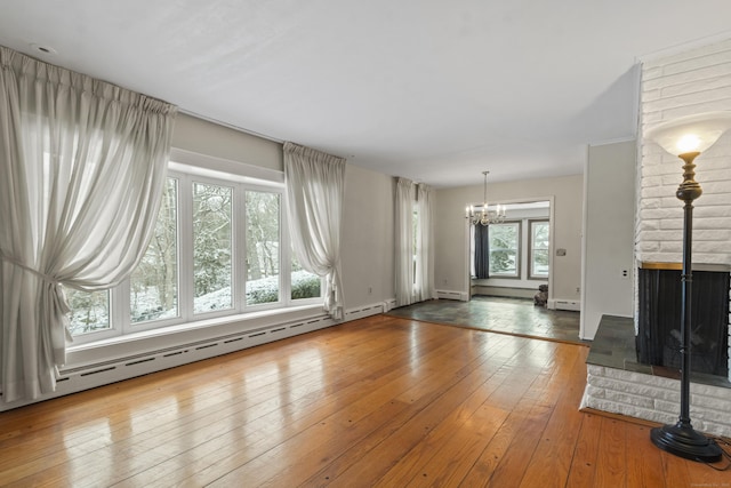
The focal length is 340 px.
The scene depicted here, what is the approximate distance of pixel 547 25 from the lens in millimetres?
2062

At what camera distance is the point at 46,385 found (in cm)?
252

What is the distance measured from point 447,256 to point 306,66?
19.6ft

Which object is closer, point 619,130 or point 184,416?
point 184,416

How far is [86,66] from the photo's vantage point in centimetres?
257

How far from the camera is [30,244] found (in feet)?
8.09

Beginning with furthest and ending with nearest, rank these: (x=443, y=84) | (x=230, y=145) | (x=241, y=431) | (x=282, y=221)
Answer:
(x=282, y=221)
(x=230, y=145)
(x=443, y=84)
(x=241, y=431)

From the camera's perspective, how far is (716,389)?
2137 mm

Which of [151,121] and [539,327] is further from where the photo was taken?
[539,327]

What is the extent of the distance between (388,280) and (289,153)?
311 centimetres

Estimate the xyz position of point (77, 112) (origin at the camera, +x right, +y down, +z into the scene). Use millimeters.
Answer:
(-2291, -1043, 2689)

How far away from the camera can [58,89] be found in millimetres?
2598

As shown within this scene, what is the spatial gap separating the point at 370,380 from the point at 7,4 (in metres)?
3.49

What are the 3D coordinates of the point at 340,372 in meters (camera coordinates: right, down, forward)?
(-0.24, 1.23, 3.26)

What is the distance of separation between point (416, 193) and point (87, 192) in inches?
222

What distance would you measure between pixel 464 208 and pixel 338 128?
4.51 metres

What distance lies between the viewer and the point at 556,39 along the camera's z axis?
220cm

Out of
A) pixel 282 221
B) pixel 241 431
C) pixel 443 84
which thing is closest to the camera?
pixel 241 431

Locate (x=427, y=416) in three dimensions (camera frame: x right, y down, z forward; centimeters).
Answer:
(44, 122, 239)

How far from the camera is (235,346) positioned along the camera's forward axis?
390cm

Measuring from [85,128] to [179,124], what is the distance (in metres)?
0.87

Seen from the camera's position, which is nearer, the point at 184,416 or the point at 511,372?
the point at 184,416

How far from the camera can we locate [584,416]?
2416 millimetres
